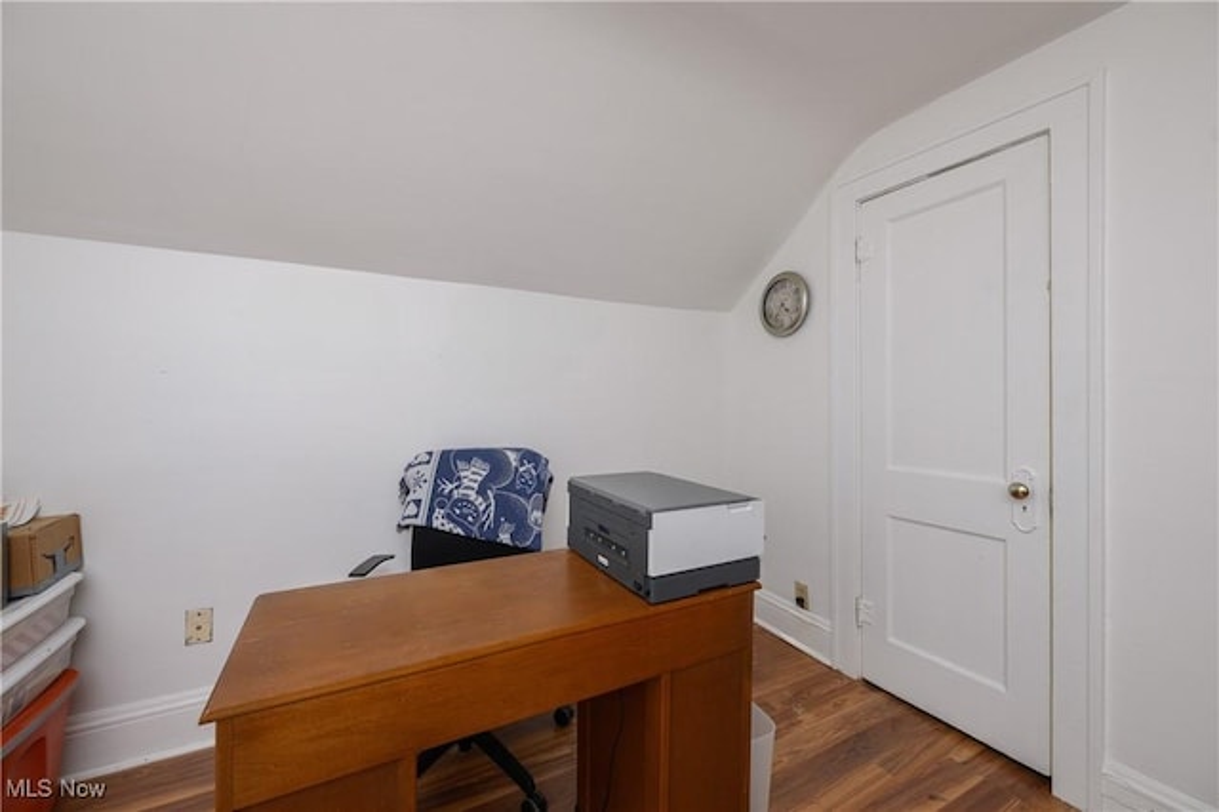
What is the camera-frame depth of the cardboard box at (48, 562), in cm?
135.0
